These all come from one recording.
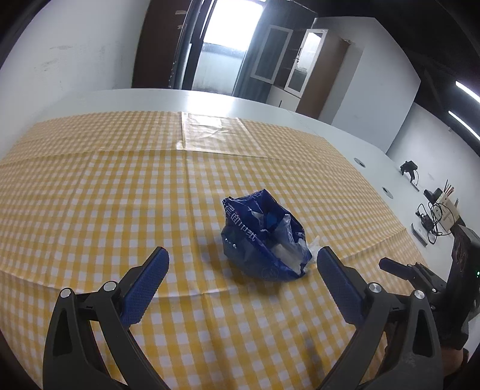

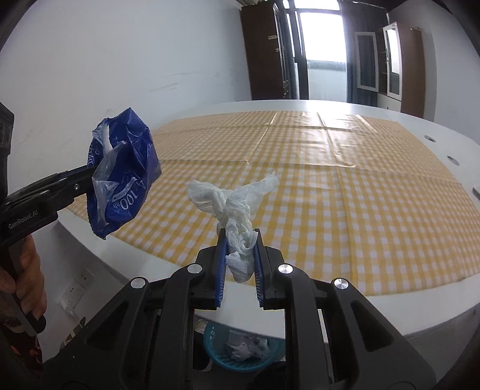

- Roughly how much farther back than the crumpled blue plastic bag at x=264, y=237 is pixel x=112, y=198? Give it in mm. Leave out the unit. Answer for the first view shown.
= 33
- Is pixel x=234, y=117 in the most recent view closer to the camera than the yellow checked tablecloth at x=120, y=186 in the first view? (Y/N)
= N.
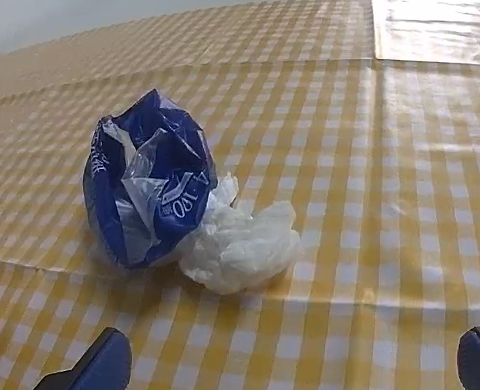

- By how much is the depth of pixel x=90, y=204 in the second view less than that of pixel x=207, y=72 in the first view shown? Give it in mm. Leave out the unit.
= 2525
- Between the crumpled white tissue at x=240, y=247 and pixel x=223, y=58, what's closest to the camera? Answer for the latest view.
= crumpled white tissue at x=240, y=247
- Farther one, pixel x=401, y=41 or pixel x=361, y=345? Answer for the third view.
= pixel x=401, y=41
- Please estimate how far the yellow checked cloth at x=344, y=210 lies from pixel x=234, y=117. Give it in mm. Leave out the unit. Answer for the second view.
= 657
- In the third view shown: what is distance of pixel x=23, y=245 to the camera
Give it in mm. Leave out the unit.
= 262
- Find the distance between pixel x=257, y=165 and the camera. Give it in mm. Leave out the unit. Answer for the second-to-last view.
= 379
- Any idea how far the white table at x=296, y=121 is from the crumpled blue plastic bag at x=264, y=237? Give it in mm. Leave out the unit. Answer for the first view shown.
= 822
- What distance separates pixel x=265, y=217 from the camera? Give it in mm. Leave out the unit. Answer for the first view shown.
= 212
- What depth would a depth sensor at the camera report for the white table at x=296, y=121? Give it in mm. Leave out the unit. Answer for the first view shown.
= 850
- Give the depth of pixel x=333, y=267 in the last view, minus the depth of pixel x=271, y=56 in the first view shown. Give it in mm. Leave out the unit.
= -2085
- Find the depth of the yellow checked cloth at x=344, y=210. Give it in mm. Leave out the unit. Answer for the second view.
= 240
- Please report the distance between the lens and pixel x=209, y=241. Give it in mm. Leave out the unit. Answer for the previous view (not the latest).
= 232
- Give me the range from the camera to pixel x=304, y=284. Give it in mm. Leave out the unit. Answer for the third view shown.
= 193
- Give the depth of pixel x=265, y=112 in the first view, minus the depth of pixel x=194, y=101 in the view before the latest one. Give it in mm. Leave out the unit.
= -400
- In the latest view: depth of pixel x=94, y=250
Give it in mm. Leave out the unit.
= 242
